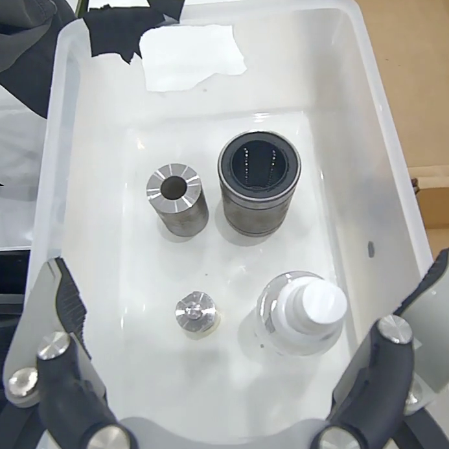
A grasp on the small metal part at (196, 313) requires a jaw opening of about 0.025 meters.
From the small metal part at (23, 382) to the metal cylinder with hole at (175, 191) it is 0.158 meters.
